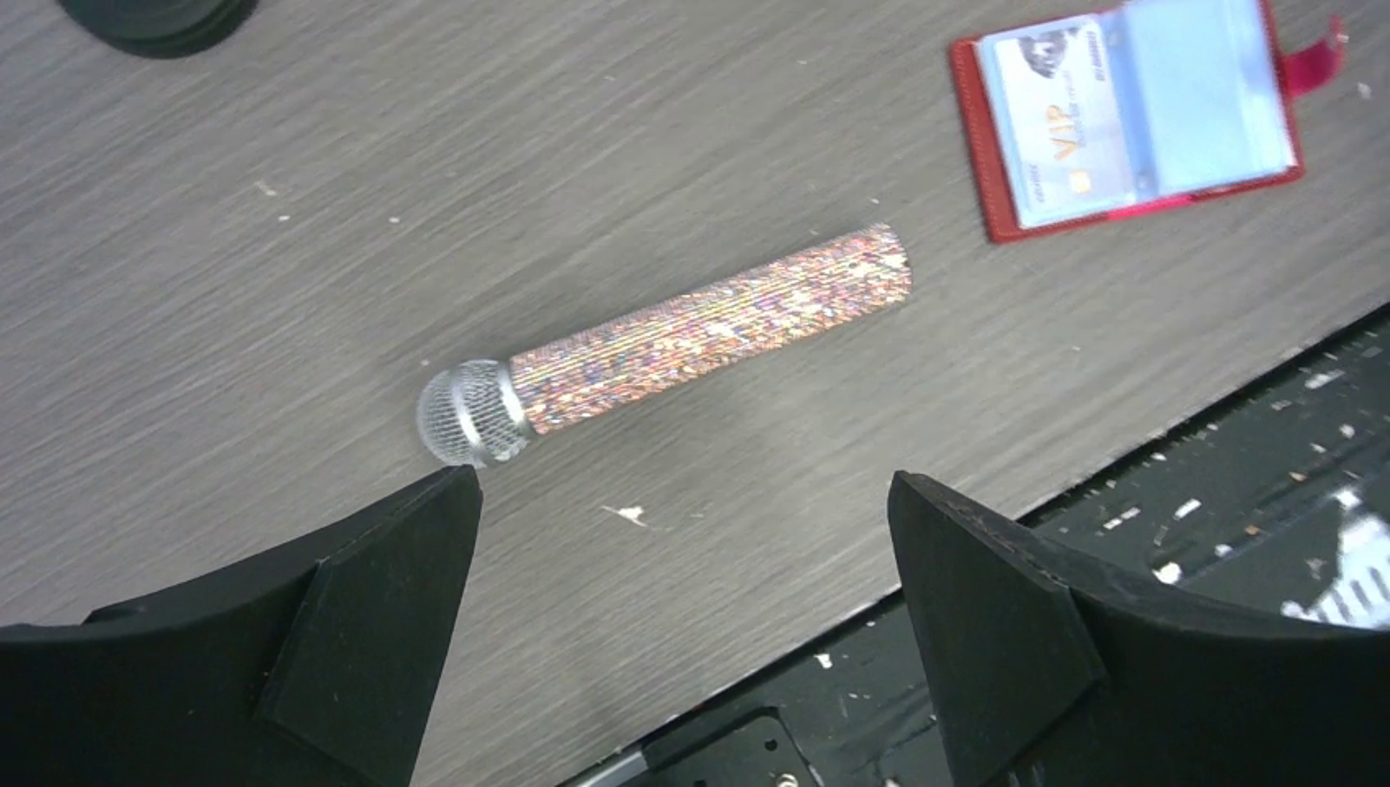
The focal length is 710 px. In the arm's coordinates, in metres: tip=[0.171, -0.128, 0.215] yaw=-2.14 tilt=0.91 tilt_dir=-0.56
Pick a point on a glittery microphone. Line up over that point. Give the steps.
Glittery microphone: at (494, 402)
Where the gripper would land: (689, 448)
Error right in the picture ≈ -0.084 m
Error up in the picture ≈ 0.021 m
Picture right, in the arm's axes = (cos(yaw), sin(yaw)) = (cos(-2.14), sin(-2.14)) = (-0.539, -0.842)
Picture up, in the arm's axes = (-sin(yaw), cos(yaw)) = (0.842, -0.539)
Move = error right · picture right + error up · picture up = -0.084 · (-0.539, -0.842) + 0.021 · (0.842, -0.539) = (0.063, 0.059) m
New position = tip + move = (0.171, -0.128) + (0.063, 0.059) = (0.234, -0.069) m
Distance to move = √(0.063² + 0.059²) = 0.086 m
Already lined up (within 0.02 m)? 0.086 ≥ 0.02, so no
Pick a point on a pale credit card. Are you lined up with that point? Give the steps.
Pale credit card: at (1069, 164)
Where the gripper would land: (689, 448)
Error right in the picture ≈ 0.186 m
Error up in the picture ≈ 0.139 m
Picture right, in the arm's axes = (cos(yaw), sin(yaw)) = (cos(-2.14), sin(-2.14)) = (-0.539, -0.842)
Picture up, in the arm's axes = (-sin(yaw), cos(yaw)) = (0.842, -0.539)
Move = error right · picture right + error up · picture up = 0.186 · (-0.539, -0.842) + 0.139 · (0.842, -0.539) = (0.017, -0.232) m
New position = tip + move = (0.171, -0.128) + (0.017, -0.232) = (0.188, -0.360) m
Distance to move = √(0.017² + (-0.232)²) = 0.233 m
Lined up (within 0.02 m)? 0.233 ≥ 0.02, so no
